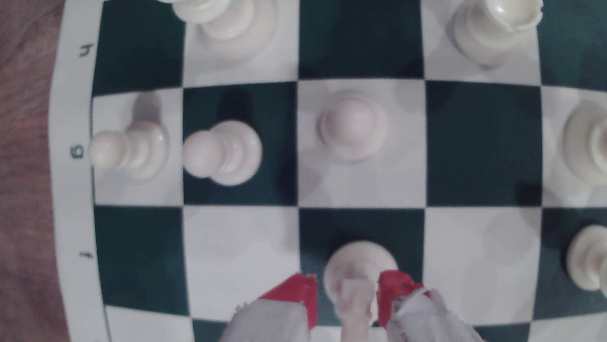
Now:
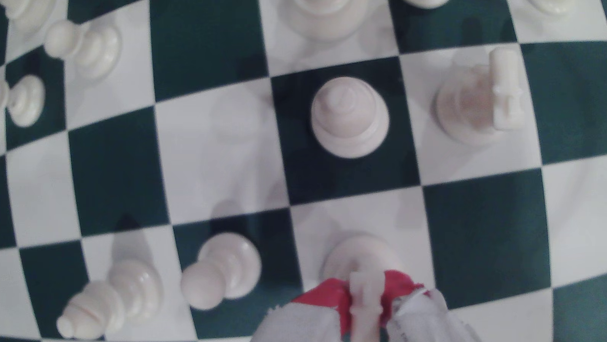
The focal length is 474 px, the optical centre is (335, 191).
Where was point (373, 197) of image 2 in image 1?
[589, 318]
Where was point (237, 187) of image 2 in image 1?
[494, 301]
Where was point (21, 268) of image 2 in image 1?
[192, 339]
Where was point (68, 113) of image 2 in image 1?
[301, 187]
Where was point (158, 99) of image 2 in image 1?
[430, 204]
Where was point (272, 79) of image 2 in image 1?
[543, 209]
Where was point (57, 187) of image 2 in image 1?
[274, 267]
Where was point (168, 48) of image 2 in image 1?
[448, 151]
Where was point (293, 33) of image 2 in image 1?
[567, 169]
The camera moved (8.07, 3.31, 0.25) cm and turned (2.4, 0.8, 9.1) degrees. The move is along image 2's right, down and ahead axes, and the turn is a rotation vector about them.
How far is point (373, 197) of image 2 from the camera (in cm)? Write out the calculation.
In image 1: (589, 318)
Lens distortion: too large to triangulate
Depth ≈ 13.0 cm
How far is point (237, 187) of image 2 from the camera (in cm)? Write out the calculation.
In image 1: (494, 301)
Lens distortion: too large to triangulate
Depth ≈ 13.2 cm
